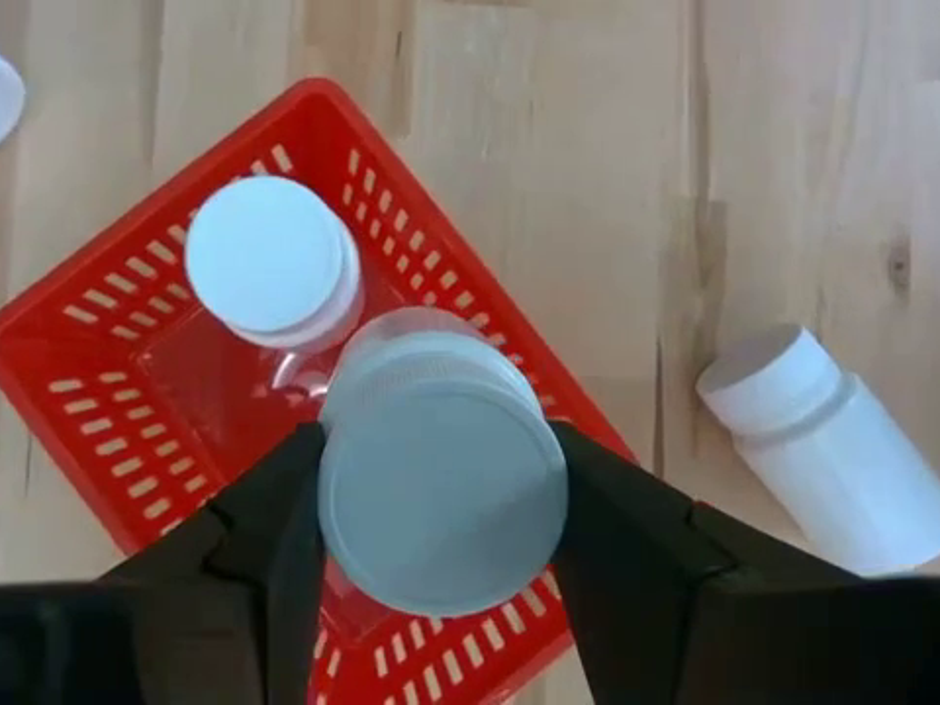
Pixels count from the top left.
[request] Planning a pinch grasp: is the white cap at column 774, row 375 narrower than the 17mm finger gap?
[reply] no
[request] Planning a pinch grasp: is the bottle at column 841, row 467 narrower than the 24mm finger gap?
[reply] no
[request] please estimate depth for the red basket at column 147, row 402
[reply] around 205mm
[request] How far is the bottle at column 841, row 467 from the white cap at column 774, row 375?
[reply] around 31mm
